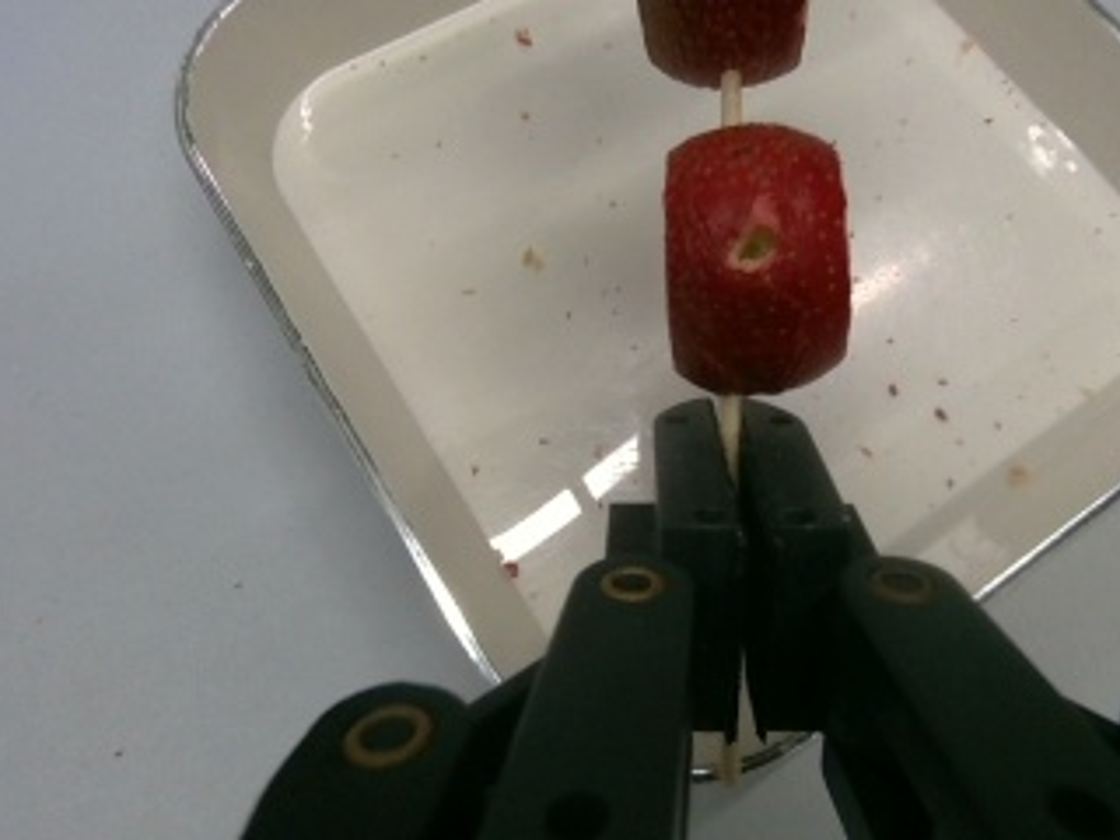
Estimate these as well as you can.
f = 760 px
the cored red fruit near 754,190 width estimate: 1.8 cm
measured depth of the cored red fruit near 754,190: 7.4 cm
est. length of the cored red fruit near 754,190: 2.7 cm
